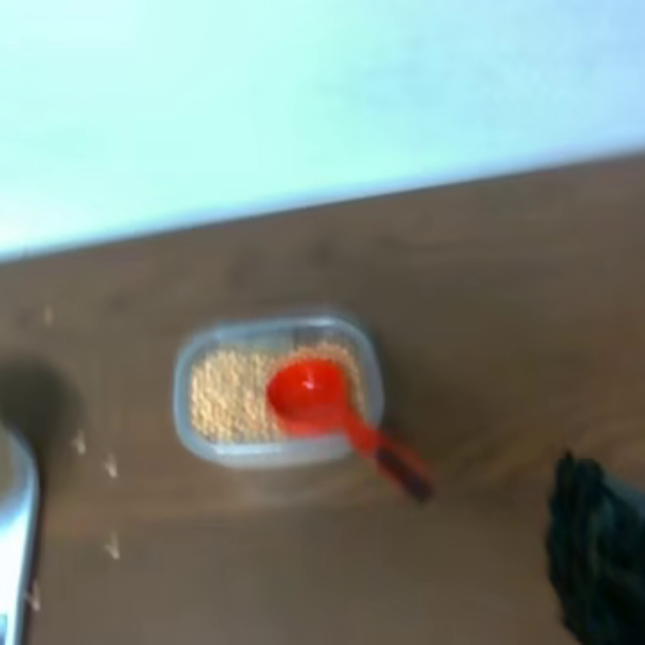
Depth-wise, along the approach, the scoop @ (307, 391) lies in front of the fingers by 33.5 cm.
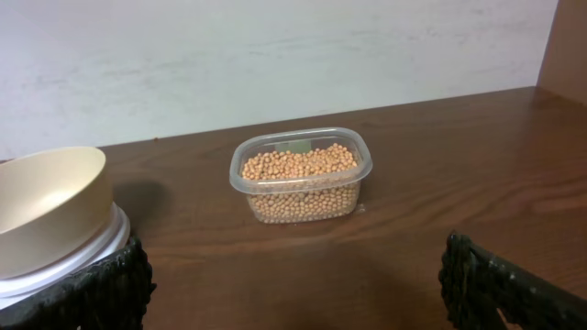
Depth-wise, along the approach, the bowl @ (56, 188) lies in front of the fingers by 25.3 cm.
